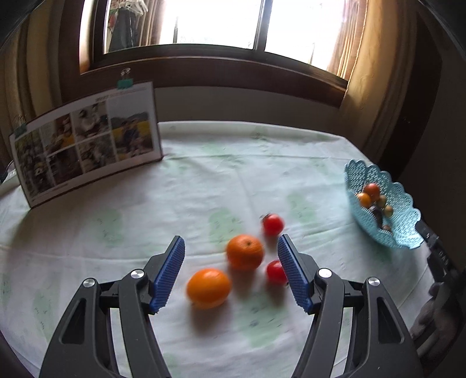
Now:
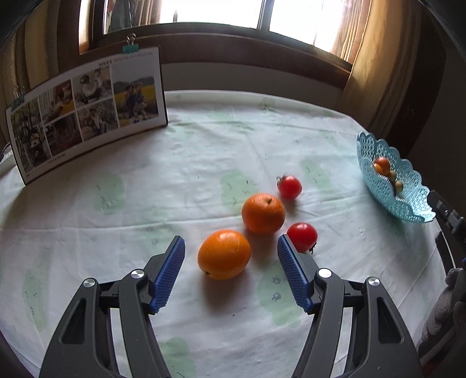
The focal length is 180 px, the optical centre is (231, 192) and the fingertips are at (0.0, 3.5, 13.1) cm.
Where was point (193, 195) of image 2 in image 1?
[184, 232]
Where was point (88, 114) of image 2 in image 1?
[88, 148]
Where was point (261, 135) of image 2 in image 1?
[250, 168]
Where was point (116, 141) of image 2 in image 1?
[114, 174]
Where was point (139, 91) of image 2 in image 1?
[135, 126]
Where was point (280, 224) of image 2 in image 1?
[258, 263]
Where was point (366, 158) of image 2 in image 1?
[351, 191]
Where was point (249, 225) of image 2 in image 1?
[231, 263]
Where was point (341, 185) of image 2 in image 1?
[326, 217]
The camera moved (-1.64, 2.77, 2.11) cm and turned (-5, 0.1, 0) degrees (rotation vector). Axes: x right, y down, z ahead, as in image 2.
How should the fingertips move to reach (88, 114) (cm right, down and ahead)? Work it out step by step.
In image 1: (88, 148)
Lens distortion: too large to triangulate
Estimated depth ≈ 18.7 cm
Right of the camera ≈ -21.5 cm
Down from the camera ≈ -11.8 cm
From the fingertips = (right, down, depth) − fingertips = (-21.5, -11.8, 18.7) − (0.0, 3.5, 13.1) = (-21.5, -15.3, 5.6) cm
Would closing now pinch that exact spot? no
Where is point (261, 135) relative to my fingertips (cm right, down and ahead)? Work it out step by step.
In image 1: (250, 168)
Lens distortion: too large to triangulate
Estimated depth ≈ 28.8 cm
Right of the camera ≈ 5.1 cm
Down from the camera ≈ -9.7 cm
From the fingertips = (right, down, depth) − fingertips = (5.1, -9.7, 28.8) − (0.0, 3.5, 13.1) = (5.1, -13.2, 15.7) cm
Would closing now pinch that exact spot? no
